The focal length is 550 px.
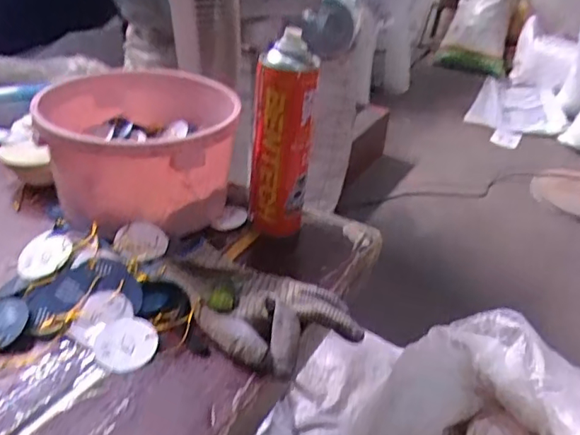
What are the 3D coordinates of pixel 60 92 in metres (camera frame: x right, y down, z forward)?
(-0.296, -0.161, 0.704)

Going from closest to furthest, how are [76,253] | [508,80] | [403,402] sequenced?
[76,253] < [403,402] < [508,80]

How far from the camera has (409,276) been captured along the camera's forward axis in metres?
1.820

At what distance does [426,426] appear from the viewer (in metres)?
0.676

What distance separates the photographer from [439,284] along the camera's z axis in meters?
1.838

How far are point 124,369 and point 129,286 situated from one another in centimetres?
8.0

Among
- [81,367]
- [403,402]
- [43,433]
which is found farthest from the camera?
[403,402]

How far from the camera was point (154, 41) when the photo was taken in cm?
131.7

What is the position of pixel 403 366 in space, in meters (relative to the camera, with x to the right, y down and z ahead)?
(0.145, 0.191, 0.698)

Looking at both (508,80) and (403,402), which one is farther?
(508,80)

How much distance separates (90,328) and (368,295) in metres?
1.458

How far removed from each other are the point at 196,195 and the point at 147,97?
18.2 centimetres

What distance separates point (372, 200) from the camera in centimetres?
174.5

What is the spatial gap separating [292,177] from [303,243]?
0.250 feet

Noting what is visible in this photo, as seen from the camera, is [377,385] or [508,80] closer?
[377,385]

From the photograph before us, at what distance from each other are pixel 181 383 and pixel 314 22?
101.0 centimetres

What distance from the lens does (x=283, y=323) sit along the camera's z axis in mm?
493

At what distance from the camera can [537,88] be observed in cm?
211.4

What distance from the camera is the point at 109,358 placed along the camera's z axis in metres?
0.467

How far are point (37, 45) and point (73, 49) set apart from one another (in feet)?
0.466

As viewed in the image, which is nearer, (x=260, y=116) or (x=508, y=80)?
(x=260, y=116)

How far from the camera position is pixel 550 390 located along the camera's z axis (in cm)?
62.9

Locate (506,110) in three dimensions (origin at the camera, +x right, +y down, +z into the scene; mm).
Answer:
(795, -393, 2003)
